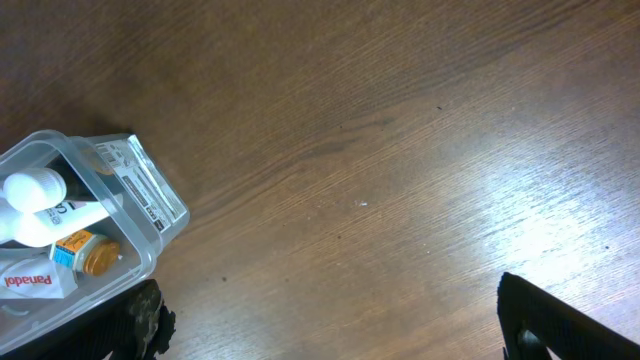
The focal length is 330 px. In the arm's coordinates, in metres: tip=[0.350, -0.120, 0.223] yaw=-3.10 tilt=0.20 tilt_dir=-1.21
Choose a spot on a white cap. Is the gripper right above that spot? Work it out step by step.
White cap: at (34, 188)
Going straight down, the gripper lands at: (333, 157)
Error right in the picture ~ -0.205 m
Error up in the picture ~ -0.005 m
Picture right, in the arm's axes = (cos(yaw), sin(yaw)) = (cos(-3.10), sin(-3.10)) = (-0.999, -0.042)
Picture up, in the arm's axes = (-sin(yaw), cos(yaw)) = (0.042, -0.999)
Move = error right * picture right + error up * picture up = -0.205 * (-0.999, -0.042) + (-0.005) * (0.042, -0.999) = (0.205, 0.014) m
Goal = tip + move = (0.350, -0.120) + (0.205, 0.014) = (0.555, -0.106) m
Distance to move = sqrt(0.205**2 + 0.014**2) = 0.205 m
Lined up (within 0.02 m)? 0.205 >= 0.02, so no
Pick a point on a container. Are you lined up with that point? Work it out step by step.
Container: at (116, 170)
Going straight down, the gripper lands at: (333, 157)
Error right in the picture ~ -0.177 m
Error up in the picture ~ -0.003 m
Picture right, in the arm's axes = (cos(yaw), sin(yaw)) = (cos(-3.10), sin(-3.10)) = (-0.999, -0.042)
Picture up, in the arm's axes = (-sin(yaw), cos(yaw)) = (0.042, -0.999)
Move = error right * picture right + error up * picture up = -0.177 * (-0.999, -0.042) + (-0.003) * (0.042, -0.999) = (0.177, 0.010) m
Goal = tip + move = (0.350, -0.120) + (0.177, 0.010) = (0.527, -0.110) m
Distance to move = sqrt(0.177**2 + 0.010**2) = 0.177 m
Lined up (within 0.02 m)? 0.177 >= 0.02, so no
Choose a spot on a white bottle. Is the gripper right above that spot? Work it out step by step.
White bottle: at (36, 229)
Going straight down, the gripper lands at: (333, 157)
Error right in the picture ~ -0.227 m
Error up in the picture ~ -0.044 m
Picture right, in the arm's axes = (cos(yaw), sin(yaw)) = (cos(-3.10), sin(-3.10)) = (-0.999, -0.042)
Picture up, in the arm's axes = (-sin(yaw), cos(yaw)) = (0.042, -0.999)
Move = error right * picture right + error up * picture up = -0.227 * (-0.999, -0.042) + (-0.044) * (0.042, -0.999) = (0.225, 0.053) m
Goal = tip + move = (0.350, -0.120) + (0.225, 0.053) = (0.575, -0.067) m
Distance to move = sqrt(0.225**2 + 0.053**2) = 0.231 m
Lined up (within 0.02 m)? 0.231 >= 0.02, so no
